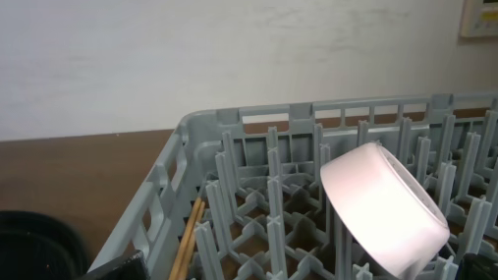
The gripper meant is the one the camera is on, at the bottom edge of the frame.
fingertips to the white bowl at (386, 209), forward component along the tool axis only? 113 mm.
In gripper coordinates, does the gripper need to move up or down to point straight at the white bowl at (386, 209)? Down.
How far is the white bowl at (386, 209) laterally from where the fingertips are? 61 mm to the right.
